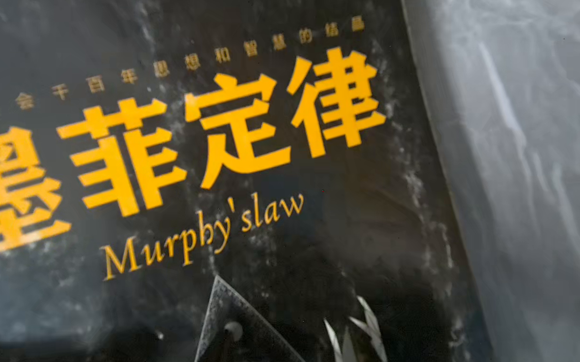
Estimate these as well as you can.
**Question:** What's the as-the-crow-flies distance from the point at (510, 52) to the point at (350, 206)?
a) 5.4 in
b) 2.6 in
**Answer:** b) 2.6 in

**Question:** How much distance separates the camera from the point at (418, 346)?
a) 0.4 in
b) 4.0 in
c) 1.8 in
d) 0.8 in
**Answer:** b) 4.0 in

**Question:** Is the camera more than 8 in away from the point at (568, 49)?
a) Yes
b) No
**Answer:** b) No

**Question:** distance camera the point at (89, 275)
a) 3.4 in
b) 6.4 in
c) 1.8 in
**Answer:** a) 3.4 in

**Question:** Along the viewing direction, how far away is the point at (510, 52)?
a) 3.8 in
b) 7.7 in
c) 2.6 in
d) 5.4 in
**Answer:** a) 3.8 in

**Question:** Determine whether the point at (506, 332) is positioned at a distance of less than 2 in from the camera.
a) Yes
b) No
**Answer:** b) No

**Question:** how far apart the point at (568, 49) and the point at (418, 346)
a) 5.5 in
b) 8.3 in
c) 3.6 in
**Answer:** c) 3.6 in

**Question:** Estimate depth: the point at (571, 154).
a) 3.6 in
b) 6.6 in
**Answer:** a) 3.6 in

